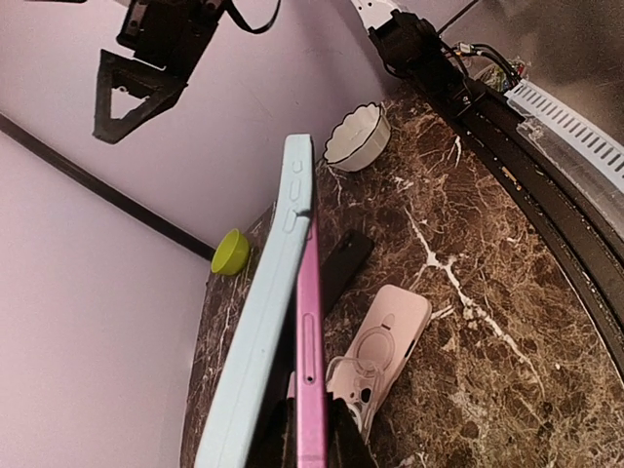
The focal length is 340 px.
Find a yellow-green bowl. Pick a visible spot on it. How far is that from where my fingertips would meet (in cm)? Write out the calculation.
Where the fingertips would meet: at (312, 412), depth ~ 9.2 cm
Yellow-green bowl: at (230, 257), depth ~ 70.3 cm
Ahead = object depth - fingertip depth = 70.3 - 9.2 = 61.1 cm
Right of the fingertips ~ -15.9 cm
Down from the fingertips ~ -0.5 cm
Distance = sqrt(ahead**2 + right**2 + down**2) = sqrt(61.1**2 + (-15.9)**2 + (-0.5)**2) = 63.1 cm
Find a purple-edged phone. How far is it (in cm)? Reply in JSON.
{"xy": [310, 399], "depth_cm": 7.3}
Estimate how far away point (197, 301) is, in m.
0.876
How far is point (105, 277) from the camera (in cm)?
71.2
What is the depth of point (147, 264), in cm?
83.1
